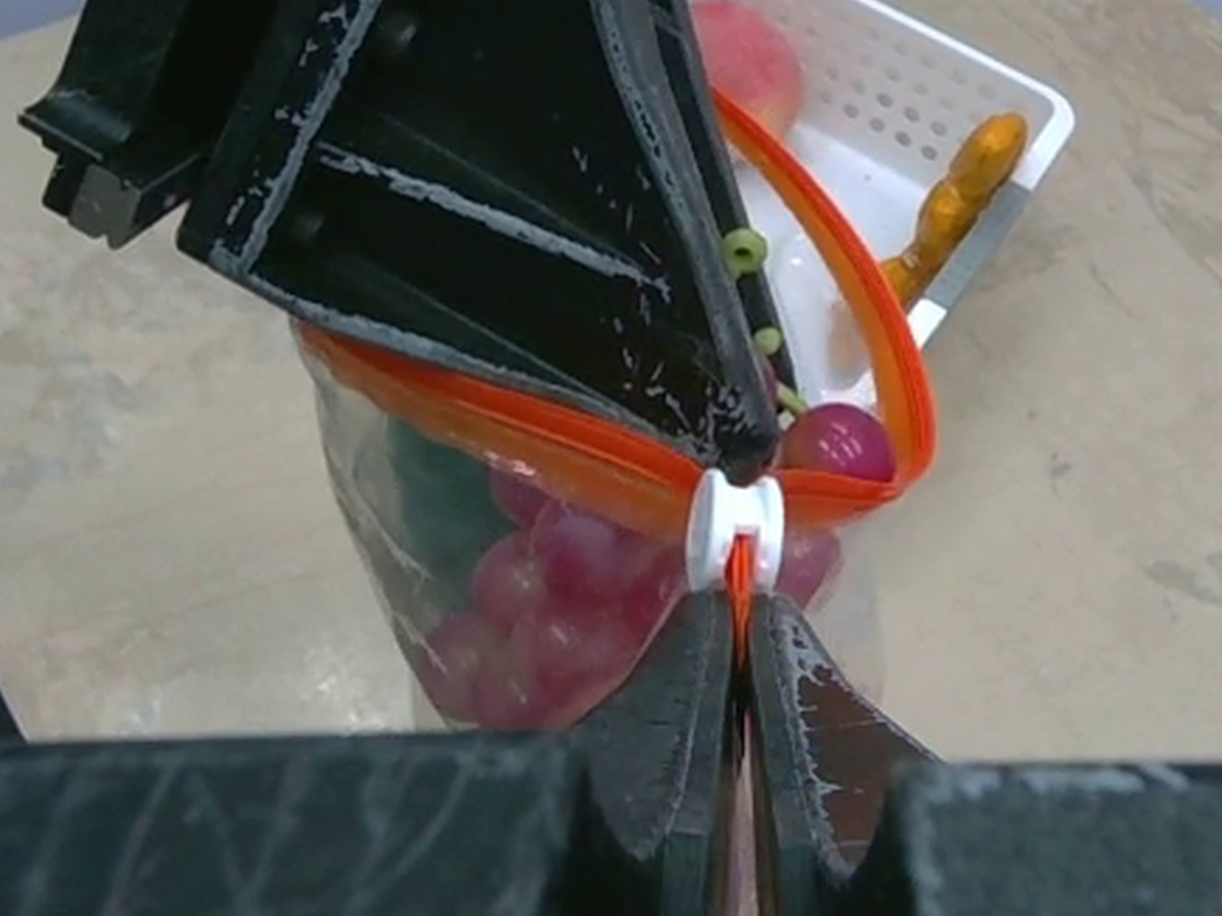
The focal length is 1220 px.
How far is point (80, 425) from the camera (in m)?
0.468
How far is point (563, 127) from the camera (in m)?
0.158
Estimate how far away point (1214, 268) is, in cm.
60.7
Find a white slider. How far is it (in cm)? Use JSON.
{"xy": [734, 509], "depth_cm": 14.7}
